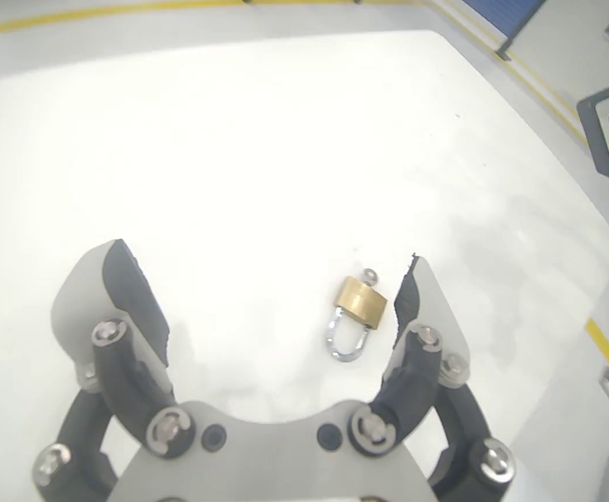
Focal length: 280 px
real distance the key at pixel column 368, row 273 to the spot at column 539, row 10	331 centimeters
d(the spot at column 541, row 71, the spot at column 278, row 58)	312 centimeters
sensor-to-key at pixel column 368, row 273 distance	30 centimeters
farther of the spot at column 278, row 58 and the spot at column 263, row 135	The spot at column 278, row 58
